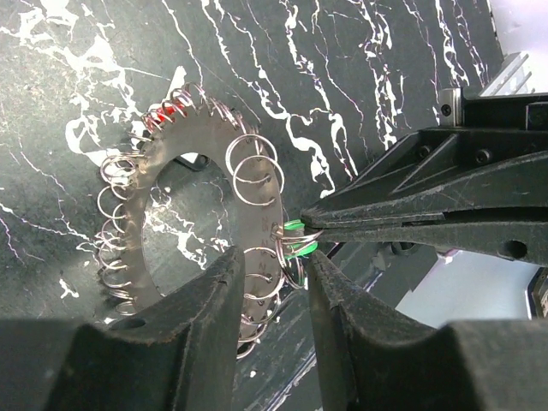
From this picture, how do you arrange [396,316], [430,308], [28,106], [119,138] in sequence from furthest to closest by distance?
[430,308] → [119,138] → [28,106] → [396,316]

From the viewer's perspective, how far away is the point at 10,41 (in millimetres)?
210

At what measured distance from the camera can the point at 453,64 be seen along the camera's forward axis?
0.463m

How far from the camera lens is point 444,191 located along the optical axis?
13.7 cm

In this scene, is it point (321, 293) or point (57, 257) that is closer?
point (321, 293)

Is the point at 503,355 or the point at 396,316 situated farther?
the point at 396,316

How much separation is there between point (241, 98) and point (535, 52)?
0.513 meters

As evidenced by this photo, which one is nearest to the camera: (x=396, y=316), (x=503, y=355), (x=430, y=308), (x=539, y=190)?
(x=503, y=355)

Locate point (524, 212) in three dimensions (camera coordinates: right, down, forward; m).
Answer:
(0.093, 0.003, 0.134)

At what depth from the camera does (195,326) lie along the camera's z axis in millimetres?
70

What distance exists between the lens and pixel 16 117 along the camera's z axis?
214 millimetres

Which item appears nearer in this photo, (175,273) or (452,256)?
(175,273)

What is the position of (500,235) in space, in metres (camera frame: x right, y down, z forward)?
(0.085, 0.011, 0.136)

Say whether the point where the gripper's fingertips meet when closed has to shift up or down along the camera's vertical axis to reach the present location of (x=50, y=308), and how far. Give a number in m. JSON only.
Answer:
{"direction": "down", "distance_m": 0.046}

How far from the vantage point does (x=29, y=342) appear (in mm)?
32

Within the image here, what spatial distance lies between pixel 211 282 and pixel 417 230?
0.086 meters

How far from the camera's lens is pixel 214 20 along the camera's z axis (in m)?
0.278

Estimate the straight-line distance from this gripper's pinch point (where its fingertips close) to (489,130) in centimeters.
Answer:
10.4

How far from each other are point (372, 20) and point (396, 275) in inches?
10.96

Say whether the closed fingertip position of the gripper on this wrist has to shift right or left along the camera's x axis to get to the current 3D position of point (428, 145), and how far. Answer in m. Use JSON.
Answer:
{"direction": "right", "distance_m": 0.076}

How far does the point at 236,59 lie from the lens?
0.954 ft

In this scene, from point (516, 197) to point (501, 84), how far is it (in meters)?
0.514

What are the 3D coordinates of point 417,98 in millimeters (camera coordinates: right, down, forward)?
(167, -125, 426)

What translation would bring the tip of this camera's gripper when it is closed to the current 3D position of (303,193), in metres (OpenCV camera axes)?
(0.027, -0.030, 0.191)

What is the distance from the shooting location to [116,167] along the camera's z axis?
0.247 meters

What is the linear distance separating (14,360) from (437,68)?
0.501 metres
